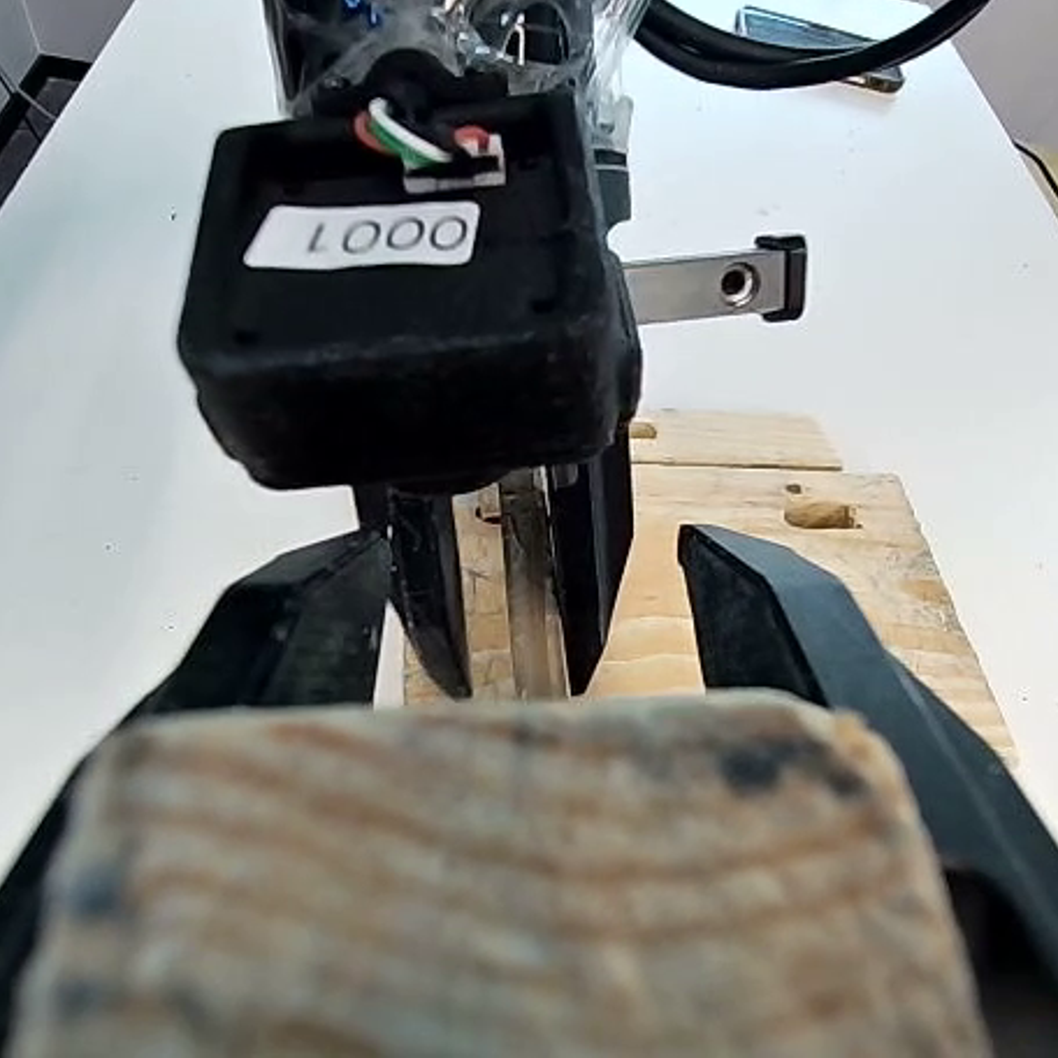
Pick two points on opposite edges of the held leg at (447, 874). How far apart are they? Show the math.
Physical size ~ 6.7 cm
Endpoints: (47, 874), (940, 874)
Apparent size = 940 - 47 = 893 px
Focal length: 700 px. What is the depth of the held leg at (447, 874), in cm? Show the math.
Distance from the camera = focal length * physical size / apparent size = 700 * 6.7 / 893 = 5.3 cm
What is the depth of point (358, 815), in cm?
5.4
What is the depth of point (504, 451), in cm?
8.1
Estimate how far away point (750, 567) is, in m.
0.083
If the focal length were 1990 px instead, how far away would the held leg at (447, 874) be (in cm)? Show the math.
Distance from the camera = focal length * physical size / apparent size = 1990 * 6.7 / 893 = 14.9 cm
